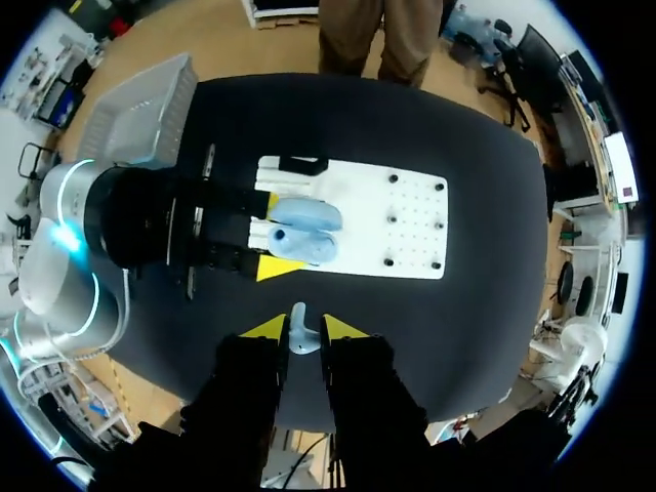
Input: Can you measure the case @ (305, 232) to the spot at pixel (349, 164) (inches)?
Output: About 7.6 inches.
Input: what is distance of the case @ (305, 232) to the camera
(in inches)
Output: About 5.8 inches.
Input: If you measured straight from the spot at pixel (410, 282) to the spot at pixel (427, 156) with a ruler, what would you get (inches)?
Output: About 8.1 inches.
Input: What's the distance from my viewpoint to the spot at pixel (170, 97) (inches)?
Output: About 9.4 inches.
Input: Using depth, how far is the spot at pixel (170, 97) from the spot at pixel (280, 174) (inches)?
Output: About 9.4 inches.
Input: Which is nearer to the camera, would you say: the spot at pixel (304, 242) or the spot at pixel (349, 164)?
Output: The spot at pixel (304, 242).
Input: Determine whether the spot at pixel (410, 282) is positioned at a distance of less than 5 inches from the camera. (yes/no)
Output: No.
